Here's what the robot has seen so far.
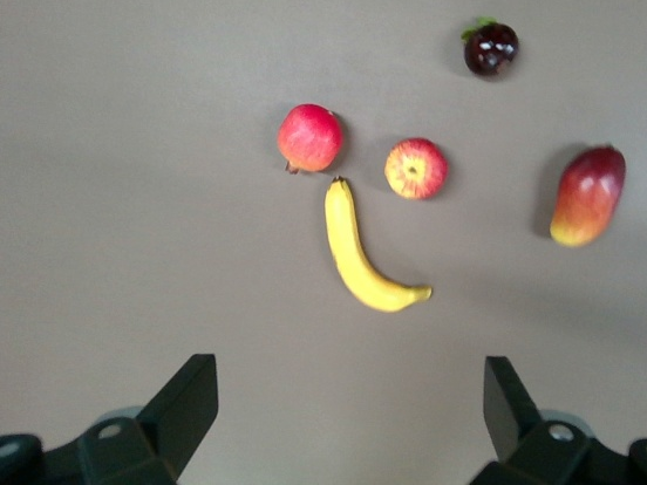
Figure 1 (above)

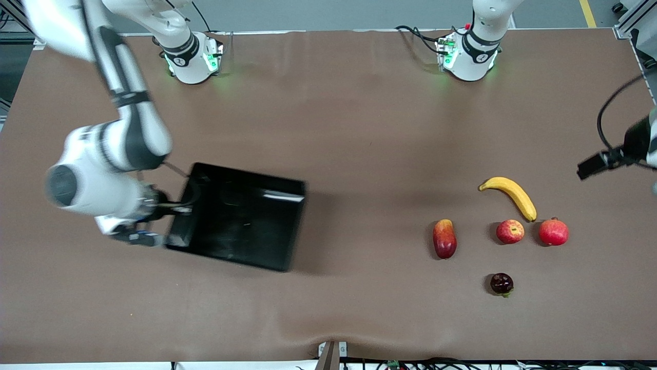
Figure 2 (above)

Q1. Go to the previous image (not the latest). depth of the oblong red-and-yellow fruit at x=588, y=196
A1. 0.503 metres.

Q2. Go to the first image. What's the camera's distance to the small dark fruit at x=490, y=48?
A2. 0.500 metres.

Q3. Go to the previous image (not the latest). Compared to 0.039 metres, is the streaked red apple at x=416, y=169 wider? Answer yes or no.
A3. Yes.

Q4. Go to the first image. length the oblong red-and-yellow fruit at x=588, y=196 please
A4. 0.118 metres.

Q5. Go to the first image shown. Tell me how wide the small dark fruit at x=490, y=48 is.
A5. 0.061 metres.

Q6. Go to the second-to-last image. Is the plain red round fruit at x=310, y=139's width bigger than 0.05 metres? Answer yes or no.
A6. Yes.

